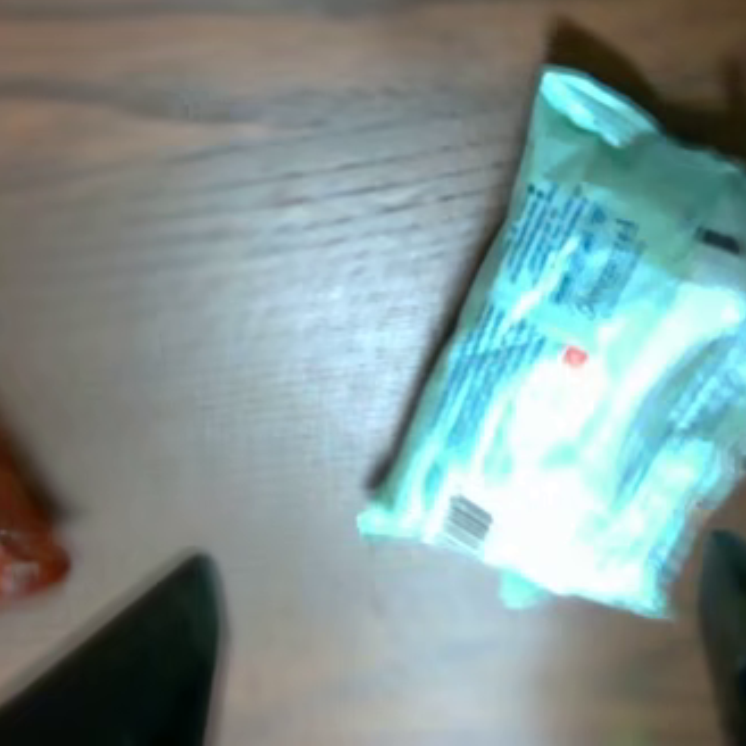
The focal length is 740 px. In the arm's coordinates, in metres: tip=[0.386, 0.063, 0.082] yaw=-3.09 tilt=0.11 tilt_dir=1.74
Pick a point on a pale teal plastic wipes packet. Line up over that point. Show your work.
Pale teal plastic wipes packet: at (667, 317)
Spot straight below the gripper: (438, 273)
Error right in the image ≈ 0.045 m
Error up in the image ≈ 0.009 m, after correcting for the viewing angle (in raw pixels, the point is below the landing spot)
Image right, in the arm's axes = (cos(yaw), sin(yaw)) = (cos(-3.09), sin(-3.09)) = (-0.999, -0.052)
Image up, in the arm's axes = (-sin(yaw), cos(yaw)) = (0.052, -0.999)
Move = error right × image right + error up × image up = 0.045 × (-0.999, -0.052) + 0.009 × (0.052, -0.999) = (-0.044, -0.011) m
New position = tip + move = (0.386, 0.063) + (-0.044, -0.011) = (0.342, 0.052) m
Distance to move = √((-0.044)² + (-0.011)²) = 0.045 m
Lined up already (within 0.02 m)? 0.045 ≥ 0.02, so no
